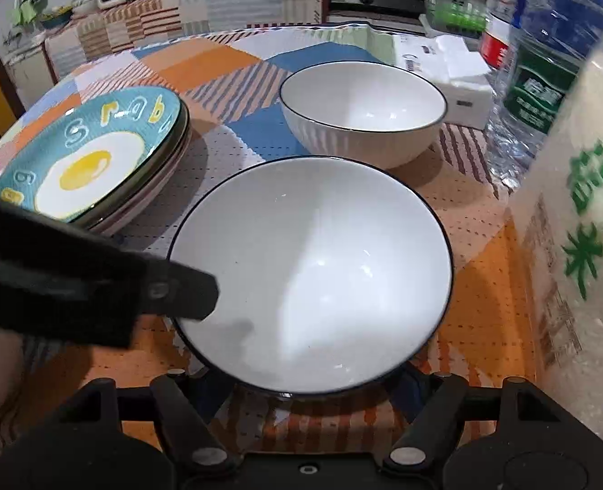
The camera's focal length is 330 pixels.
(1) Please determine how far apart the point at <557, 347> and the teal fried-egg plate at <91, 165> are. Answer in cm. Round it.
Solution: Around 34 cm, point to point.
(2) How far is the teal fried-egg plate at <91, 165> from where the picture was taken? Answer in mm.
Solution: It's about 249 mm away.
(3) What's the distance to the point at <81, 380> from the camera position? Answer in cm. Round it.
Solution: I'd estimate 16 cm.
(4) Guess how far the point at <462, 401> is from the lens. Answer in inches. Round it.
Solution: That's 3 in.
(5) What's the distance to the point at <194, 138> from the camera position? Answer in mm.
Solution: Approximately 298 mm.
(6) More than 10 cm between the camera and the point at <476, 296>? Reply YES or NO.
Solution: YES
